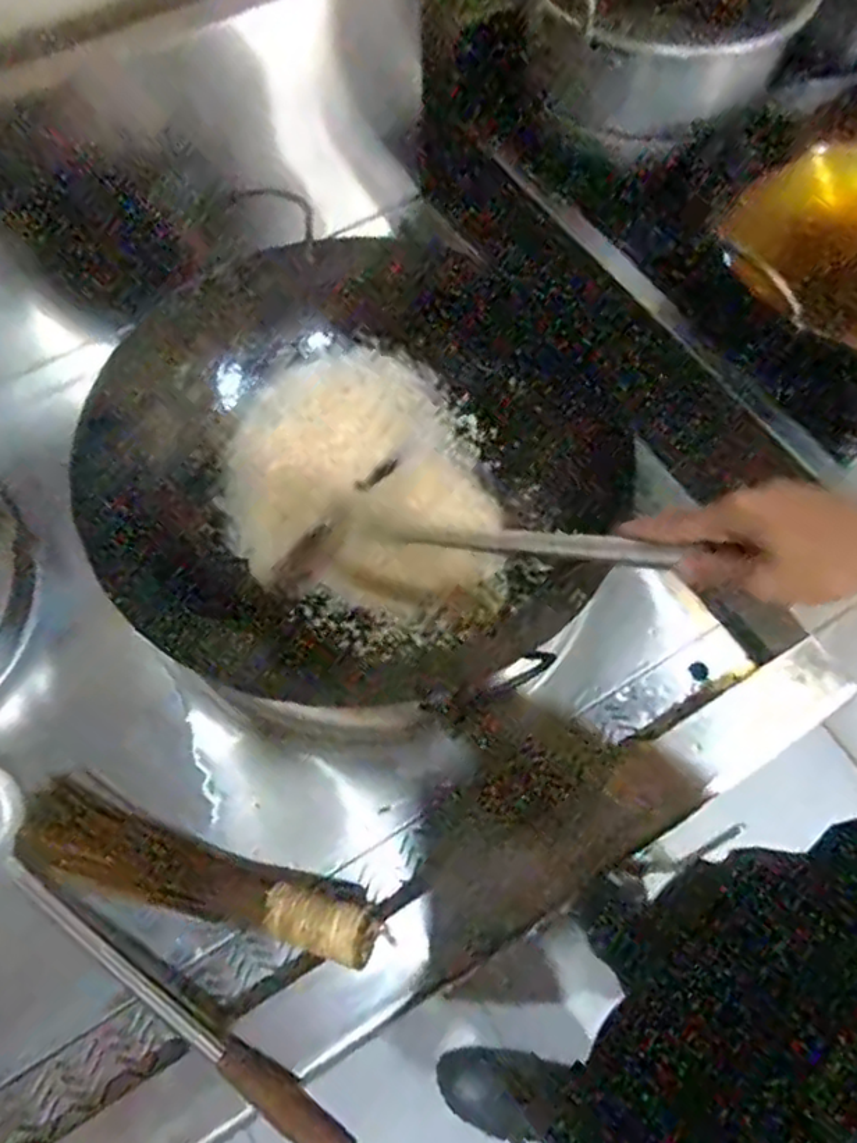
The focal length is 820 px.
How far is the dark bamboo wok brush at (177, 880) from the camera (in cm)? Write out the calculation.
Opposite edges: (24, 808), (384, 932)
Physical span across the line of sight ≈ 32.1 cm
Span in the image = sqrt((384 - 24)^2 + (932 - 808)^2) = 381 px
Distance = focal length * physical span / span in the image = 820 * 32.1 / 381 = 69.1 cm
